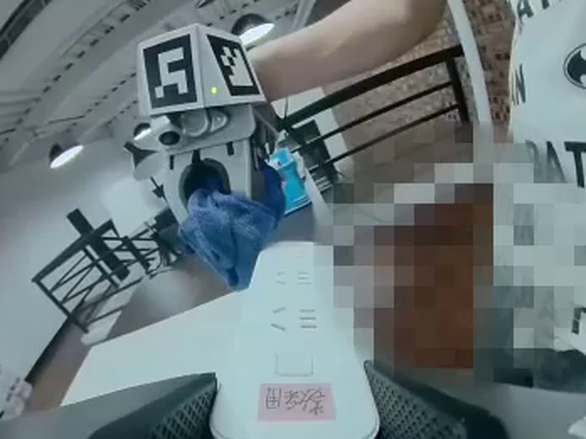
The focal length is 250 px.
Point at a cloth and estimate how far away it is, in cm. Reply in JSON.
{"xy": [228, 229], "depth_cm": 19.5}
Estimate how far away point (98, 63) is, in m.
2.416
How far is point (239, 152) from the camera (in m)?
0.205
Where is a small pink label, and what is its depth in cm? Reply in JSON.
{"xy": [280, 401], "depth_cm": 8.9}
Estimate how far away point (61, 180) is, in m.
3.527
